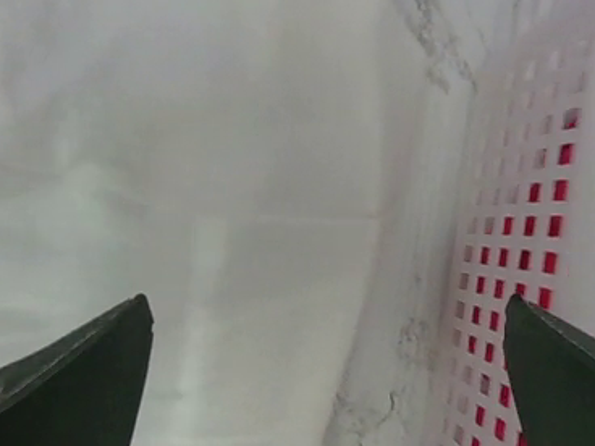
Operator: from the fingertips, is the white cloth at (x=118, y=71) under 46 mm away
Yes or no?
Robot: no
